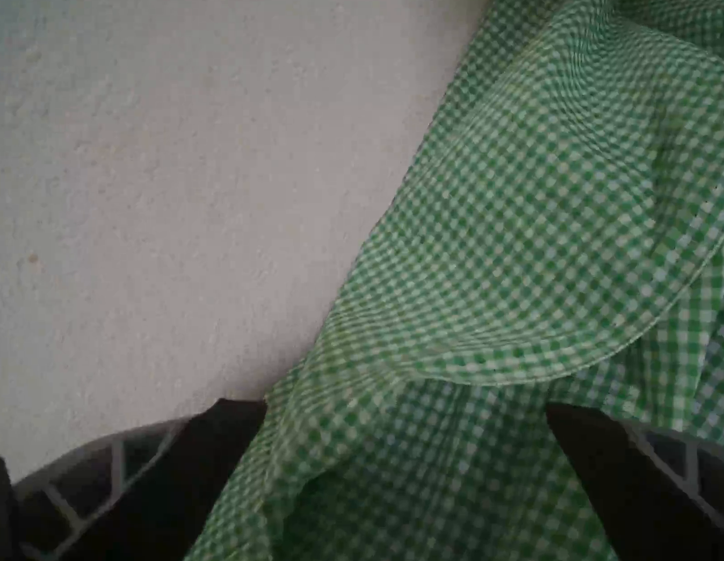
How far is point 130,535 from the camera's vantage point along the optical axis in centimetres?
6.9

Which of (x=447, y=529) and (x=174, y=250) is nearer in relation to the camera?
(x=447, y=529)

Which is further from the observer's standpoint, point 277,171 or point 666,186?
point 277,171

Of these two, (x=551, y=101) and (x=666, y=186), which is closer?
(x=666, y=186)

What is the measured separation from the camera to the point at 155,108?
0.168 meters

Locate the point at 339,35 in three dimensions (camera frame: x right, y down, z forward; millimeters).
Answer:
(-12, -117, 206)

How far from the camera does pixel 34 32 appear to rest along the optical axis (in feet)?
0.433

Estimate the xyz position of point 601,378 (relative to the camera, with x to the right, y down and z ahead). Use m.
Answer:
(0.080, 0.033, 0.138)

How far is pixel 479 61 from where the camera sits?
243mm

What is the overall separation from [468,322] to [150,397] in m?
0.153

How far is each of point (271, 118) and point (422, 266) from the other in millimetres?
97

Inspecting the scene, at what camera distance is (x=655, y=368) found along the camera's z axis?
0.416ft

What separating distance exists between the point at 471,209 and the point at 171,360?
0.156 m

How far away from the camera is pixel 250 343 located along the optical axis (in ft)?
0.766

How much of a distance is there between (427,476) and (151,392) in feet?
0.451

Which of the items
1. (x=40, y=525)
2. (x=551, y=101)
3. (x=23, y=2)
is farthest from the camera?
(x=551, y=101)

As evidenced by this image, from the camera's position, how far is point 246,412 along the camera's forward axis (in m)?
0.106

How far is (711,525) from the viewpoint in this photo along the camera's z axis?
0.179 feet

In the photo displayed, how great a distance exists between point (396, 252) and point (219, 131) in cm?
9.7

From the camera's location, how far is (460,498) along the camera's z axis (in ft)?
0.449

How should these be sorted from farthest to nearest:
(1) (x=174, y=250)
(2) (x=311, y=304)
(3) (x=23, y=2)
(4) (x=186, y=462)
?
(2) (x=311, y=304)
(1) (x=174, y=250)
(3) (x=23, y=2)
(4) (x=186, y=462)

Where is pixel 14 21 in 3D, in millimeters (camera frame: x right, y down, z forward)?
(-117, -86, 127)

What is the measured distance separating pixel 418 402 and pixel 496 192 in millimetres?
92
